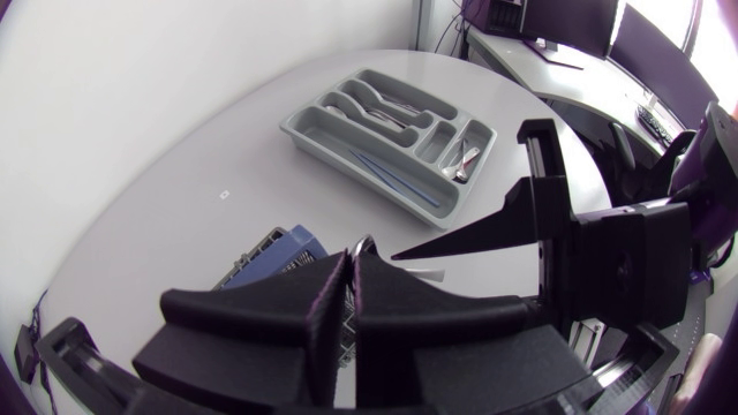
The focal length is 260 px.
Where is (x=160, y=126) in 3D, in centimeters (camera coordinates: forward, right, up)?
(50.0, -48.9, 15.3)

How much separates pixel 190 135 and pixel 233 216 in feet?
1.034

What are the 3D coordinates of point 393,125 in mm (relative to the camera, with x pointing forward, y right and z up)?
(545, 76, 135)

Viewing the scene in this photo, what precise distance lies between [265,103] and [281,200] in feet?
1.043

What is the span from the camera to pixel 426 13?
2.288 feet

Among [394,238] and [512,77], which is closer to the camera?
[394,238]

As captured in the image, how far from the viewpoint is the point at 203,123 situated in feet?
1.975

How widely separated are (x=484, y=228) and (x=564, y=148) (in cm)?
63.2

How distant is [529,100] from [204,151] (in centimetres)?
89.7

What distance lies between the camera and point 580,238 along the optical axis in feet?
0.285

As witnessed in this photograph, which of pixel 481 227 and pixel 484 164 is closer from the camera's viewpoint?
pixel 481 227

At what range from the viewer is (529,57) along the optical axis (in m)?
0.858

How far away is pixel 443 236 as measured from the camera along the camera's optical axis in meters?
0.122

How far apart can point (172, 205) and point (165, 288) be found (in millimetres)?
178

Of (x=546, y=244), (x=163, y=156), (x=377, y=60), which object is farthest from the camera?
(x=377, y=60)

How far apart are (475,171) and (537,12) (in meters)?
0.921

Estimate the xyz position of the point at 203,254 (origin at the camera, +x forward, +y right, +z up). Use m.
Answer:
(0.380, -0.263, -0.113)

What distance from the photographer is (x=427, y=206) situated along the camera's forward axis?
425mm

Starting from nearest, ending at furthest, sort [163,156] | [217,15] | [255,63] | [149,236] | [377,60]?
[149,236]
[217,15]
[163,156]
[255,63]
[377,60]

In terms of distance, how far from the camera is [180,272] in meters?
0.357

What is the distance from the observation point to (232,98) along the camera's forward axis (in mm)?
641

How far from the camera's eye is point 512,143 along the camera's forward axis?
0.521 meters

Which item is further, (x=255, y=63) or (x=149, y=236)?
(x=255, y=63)
